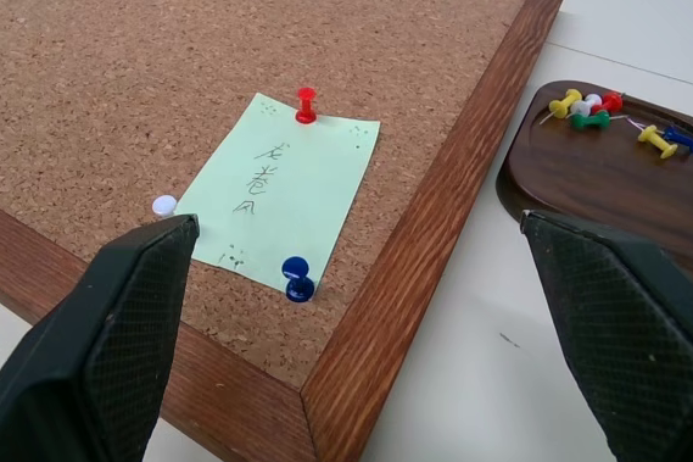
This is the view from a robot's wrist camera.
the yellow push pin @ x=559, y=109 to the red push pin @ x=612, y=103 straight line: 26 millimetres
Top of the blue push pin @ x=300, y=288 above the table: 23 millimetres
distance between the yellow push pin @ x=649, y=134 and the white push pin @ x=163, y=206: 184 millimetres
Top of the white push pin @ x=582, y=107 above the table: 17 millimetres
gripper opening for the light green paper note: 50 millimetres
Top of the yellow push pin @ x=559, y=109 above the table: 17 millimetres
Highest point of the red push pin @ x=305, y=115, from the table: 24 millimetres
